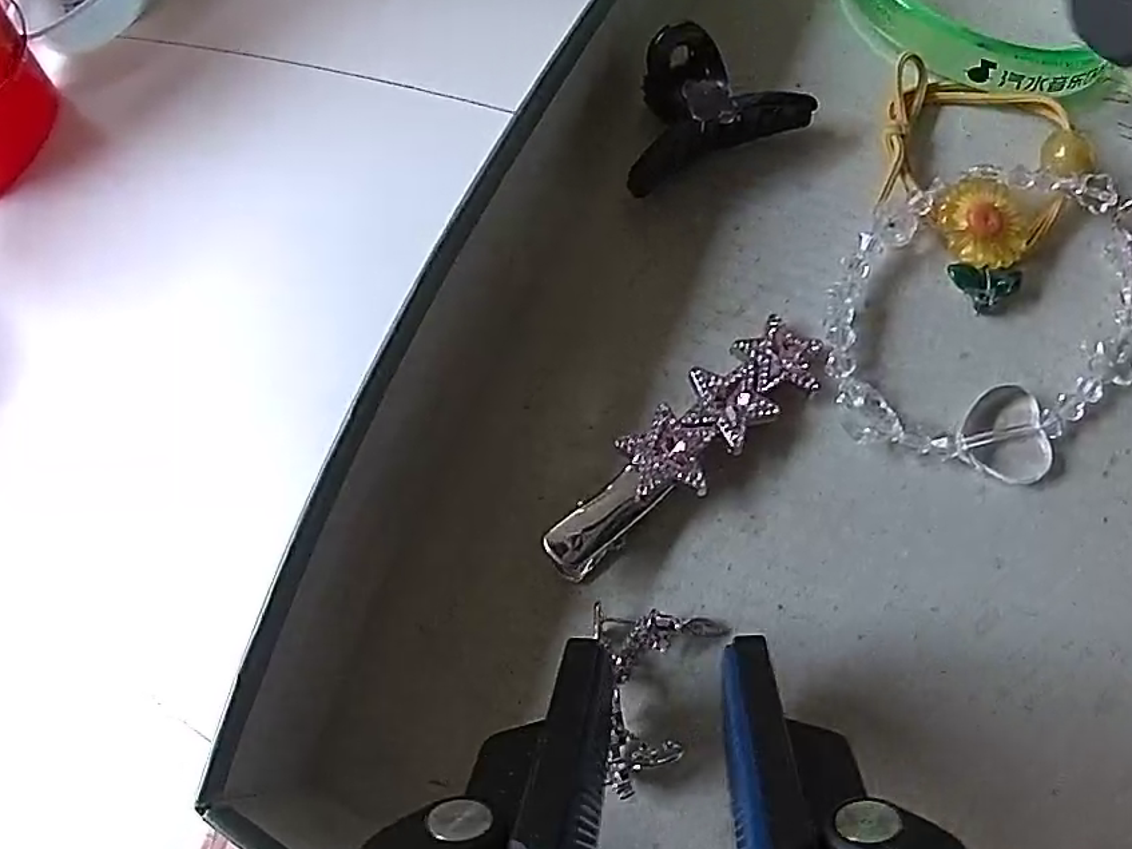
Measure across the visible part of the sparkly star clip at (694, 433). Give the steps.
Real size ≈ 6.2 cm
Edge pixels: (554, 563), (804, 334)
Apparent size = sqrt((804 - 554)^2 + (563 - 334)^2) = 339 px
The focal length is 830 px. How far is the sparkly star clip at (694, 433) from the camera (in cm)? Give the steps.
Depth = focal length * real size / apparent size = 830 * 6.2 / 339 = 15.2 cm
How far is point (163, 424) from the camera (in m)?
0.785
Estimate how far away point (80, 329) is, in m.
0.828
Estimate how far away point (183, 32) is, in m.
0.978
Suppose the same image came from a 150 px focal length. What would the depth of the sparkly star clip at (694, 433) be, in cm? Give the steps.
Depth = focal length * real size / apparent size = 150 * 6.2 / 339 = 2.7 cm
